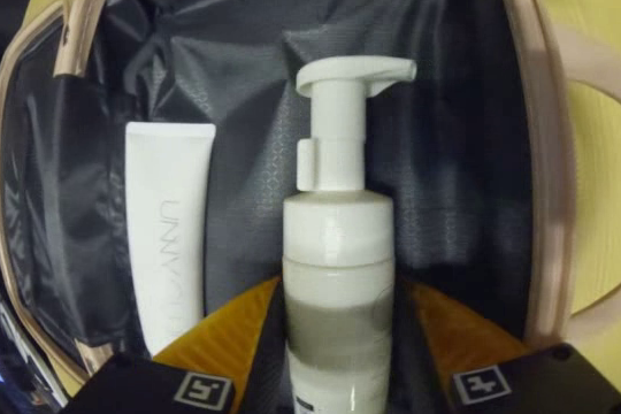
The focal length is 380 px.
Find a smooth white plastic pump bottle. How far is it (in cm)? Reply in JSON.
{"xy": [339, 215], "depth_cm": 11.5}
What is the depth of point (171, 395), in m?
0.06
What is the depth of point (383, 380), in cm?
11.8
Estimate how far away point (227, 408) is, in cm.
6.1
